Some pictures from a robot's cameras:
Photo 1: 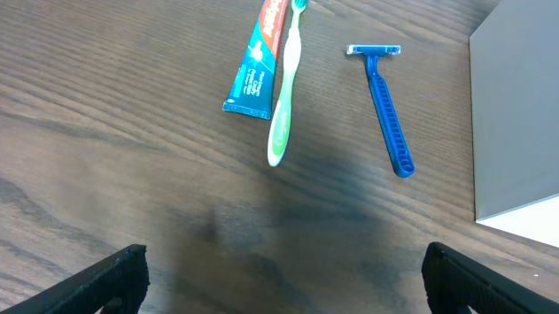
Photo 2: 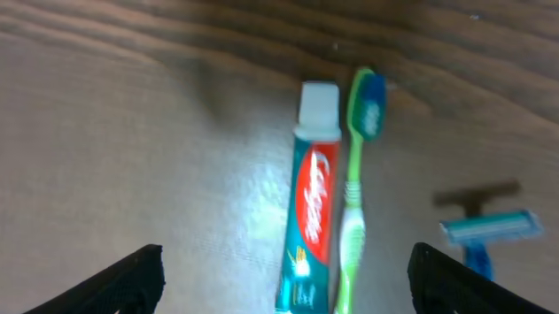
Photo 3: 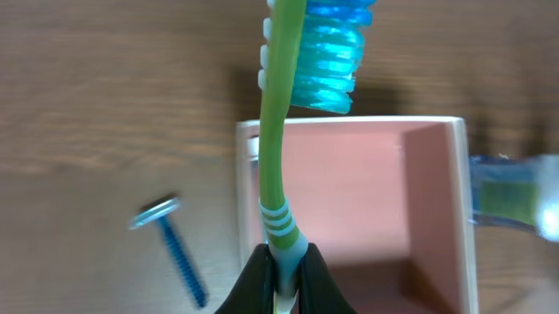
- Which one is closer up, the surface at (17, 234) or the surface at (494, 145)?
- Should be the surface at (17, 234).
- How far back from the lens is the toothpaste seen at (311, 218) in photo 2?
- About 14.2 cm from the camera.
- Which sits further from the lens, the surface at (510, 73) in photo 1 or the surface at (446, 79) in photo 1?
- Farther: the surface at (446, 79) in photo 1
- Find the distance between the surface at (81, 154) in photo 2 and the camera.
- The camera is 15.9 cm from the surface at (81, 154) in photo 2.
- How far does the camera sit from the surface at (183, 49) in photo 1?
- Estimated at 23.1 cm.
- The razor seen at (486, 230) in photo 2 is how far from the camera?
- 14.0 cm.
